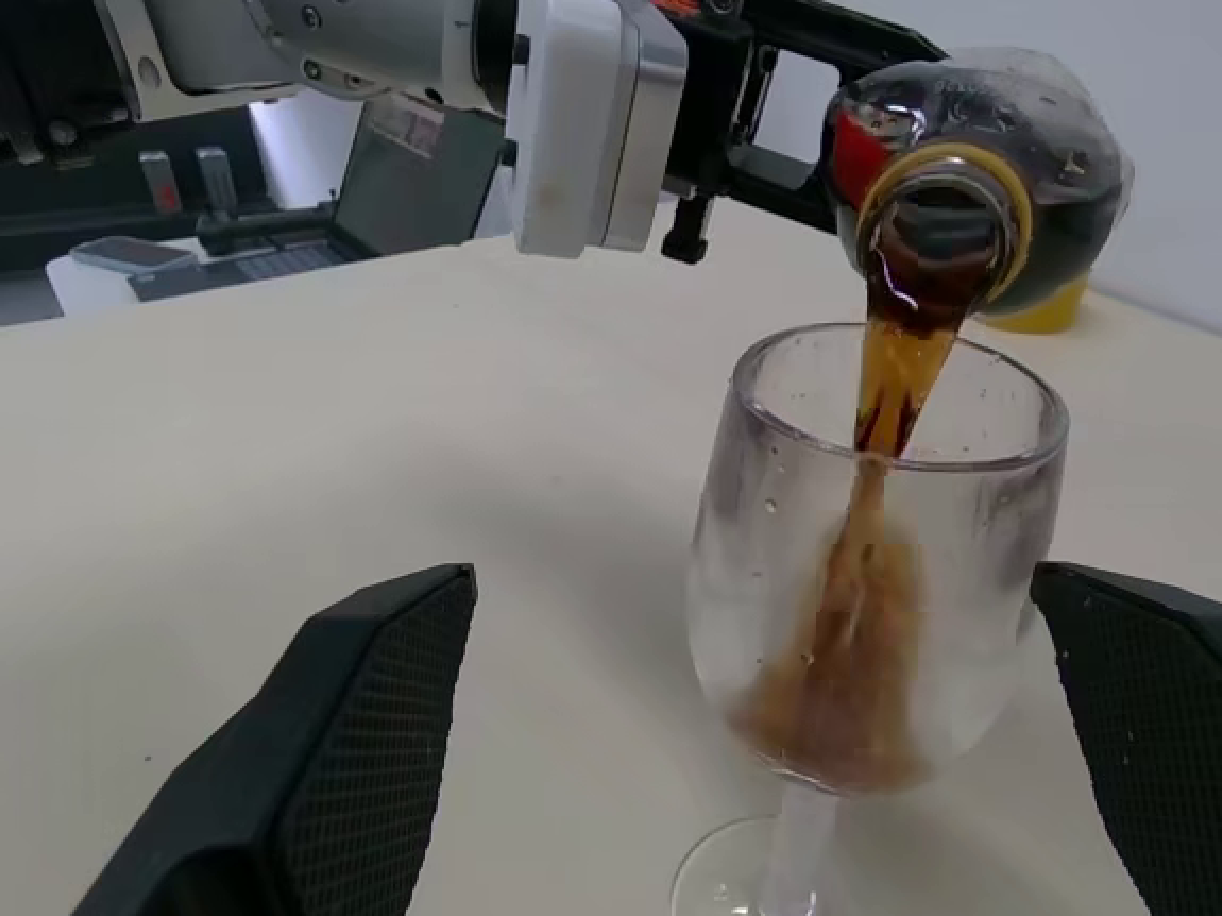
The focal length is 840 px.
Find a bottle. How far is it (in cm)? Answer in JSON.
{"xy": [985, 149], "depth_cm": 13.8}
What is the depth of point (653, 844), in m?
0.262
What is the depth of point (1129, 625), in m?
0.084
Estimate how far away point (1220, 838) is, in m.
0.069
